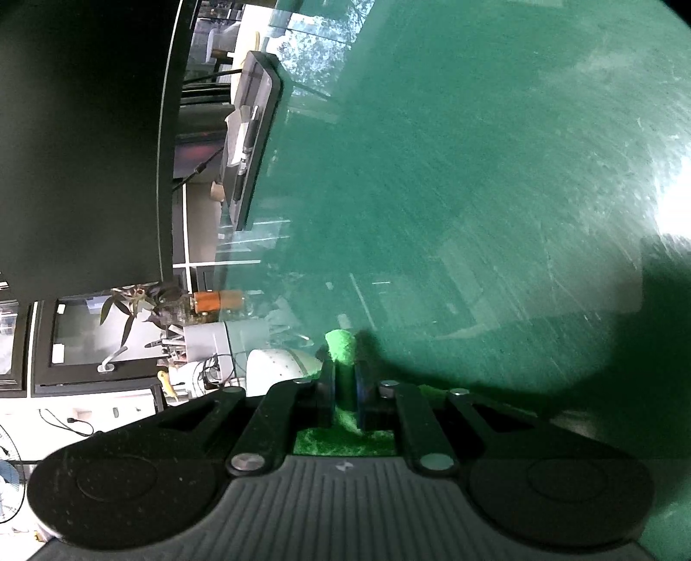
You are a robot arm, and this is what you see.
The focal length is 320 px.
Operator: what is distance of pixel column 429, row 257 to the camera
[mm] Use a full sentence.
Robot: Looking through the camera, pixel column 429, row 257 is about 144 millimeters away.
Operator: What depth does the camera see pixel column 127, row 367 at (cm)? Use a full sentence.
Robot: In this image, the depth of pixel column 127, row 367 is roughly 102.9 centimeters.
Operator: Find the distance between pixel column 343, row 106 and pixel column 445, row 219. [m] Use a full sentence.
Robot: The actual distance between pixel column 343, row 106 and pixel column 445, row 219 is close to 0.122 meters.
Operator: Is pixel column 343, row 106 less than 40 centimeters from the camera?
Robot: Yes
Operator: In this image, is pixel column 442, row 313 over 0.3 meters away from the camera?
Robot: No
